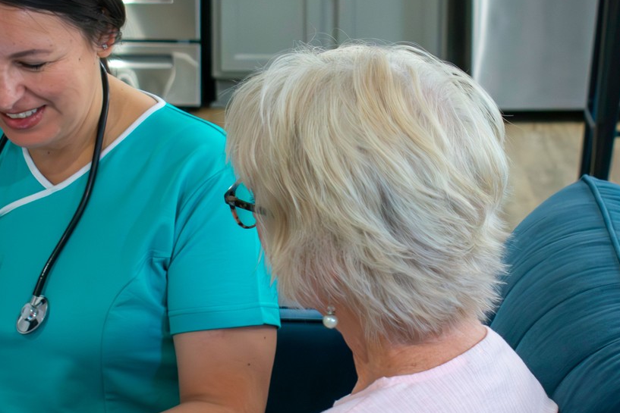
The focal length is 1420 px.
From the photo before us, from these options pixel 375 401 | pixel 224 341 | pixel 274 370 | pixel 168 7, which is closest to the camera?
pixel 375 401

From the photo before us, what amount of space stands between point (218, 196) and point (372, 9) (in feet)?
13.1

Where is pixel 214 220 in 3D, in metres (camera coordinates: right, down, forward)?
(-0.10, 0.01, 1.46)

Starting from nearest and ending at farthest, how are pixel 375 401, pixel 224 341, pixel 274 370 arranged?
pixel 375 401
pixel 224 341
pixel 274 370

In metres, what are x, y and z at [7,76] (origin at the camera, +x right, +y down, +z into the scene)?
(-0.31, -0.14, 1.47)

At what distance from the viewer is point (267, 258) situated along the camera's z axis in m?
1.15

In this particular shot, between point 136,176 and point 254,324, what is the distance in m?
0.21

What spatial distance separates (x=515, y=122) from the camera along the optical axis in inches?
213

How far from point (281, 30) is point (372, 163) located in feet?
14.5

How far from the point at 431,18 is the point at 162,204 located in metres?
4.03

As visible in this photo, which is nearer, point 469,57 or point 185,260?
point 185,260

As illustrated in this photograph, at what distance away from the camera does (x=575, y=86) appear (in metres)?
5.37

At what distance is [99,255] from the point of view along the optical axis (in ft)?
4.81

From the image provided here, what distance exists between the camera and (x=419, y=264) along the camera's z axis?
107cm

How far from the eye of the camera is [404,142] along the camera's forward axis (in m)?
1.05

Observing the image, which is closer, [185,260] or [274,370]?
[185,260]

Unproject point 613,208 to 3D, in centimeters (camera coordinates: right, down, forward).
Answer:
(35, 0, 164)

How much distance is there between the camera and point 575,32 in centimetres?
531

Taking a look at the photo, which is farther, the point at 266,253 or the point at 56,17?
the point at 56,17

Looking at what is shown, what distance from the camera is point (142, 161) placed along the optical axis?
1.51 metres

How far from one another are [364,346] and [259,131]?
7.4 inches

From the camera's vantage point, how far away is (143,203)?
1477mm

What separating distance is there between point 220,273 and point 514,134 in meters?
3.89
